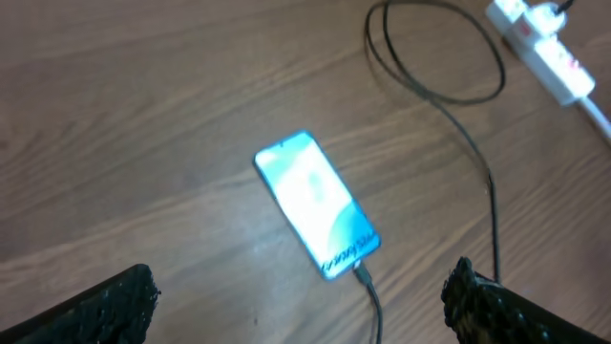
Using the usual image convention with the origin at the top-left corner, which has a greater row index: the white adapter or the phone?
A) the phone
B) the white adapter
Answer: A)
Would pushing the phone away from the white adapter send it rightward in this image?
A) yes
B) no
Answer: B)
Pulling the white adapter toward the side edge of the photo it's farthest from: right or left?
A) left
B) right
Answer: A)
